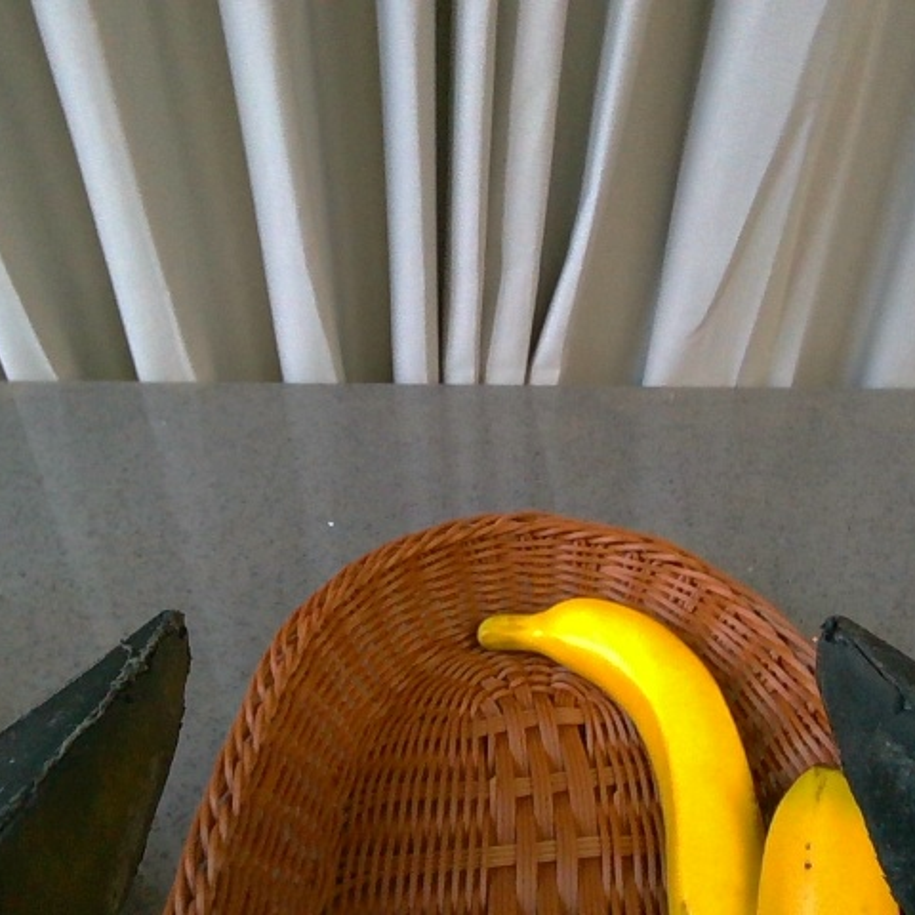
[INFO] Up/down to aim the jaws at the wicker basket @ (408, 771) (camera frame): Down.
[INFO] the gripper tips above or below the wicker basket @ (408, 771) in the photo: Above.
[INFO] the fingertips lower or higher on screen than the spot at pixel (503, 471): Lower.
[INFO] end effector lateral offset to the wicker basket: Left: 2 cm.
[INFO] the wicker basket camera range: 34 cm.
